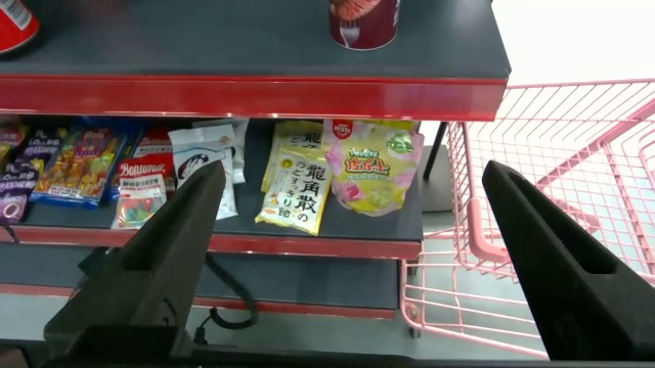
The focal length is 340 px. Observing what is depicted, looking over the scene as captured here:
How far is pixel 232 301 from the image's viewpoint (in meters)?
1.038

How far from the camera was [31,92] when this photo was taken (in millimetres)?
336

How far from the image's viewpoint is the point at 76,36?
35.5cm

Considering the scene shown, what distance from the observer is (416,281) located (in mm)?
1039

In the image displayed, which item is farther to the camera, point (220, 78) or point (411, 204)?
point (411, 204)

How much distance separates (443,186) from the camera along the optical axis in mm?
1207

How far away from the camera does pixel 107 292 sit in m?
0.069

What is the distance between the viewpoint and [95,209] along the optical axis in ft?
2.389

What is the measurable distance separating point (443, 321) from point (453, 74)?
2.975 feet

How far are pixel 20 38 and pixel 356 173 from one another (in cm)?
47.6

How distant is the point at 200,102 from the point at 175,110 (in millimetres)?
29

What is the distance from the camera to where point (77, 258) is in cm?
109.9

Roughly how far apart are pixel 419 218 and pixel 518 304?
0.594 metres

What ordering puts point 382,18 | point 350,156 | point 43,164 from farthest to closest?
point 43,164, point 350,156, point 382,18

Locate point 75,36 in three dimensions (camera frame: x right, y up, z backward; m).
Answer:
(-0.268, 0.158, -0.355)

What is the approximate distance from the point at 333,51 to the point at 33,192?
31.18 inches

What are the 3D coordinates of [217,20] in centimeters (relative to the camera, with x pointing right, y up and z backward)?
(-11.5, 17.4, -35.5)

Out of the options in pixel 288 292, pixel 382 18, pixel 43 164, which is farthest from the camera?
pixel 288 292

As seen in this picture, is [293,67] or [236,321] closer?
[293,67]

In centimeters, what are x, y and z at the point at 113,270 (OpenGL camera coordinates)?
(-4.8, -2.0, -7.5)

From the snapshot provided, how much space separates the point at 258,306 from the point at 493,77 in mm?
963

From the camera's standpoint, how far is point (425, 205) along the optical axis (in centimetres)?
118.7

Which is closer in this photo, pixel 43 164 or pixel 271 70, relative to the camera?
pixel 271 70
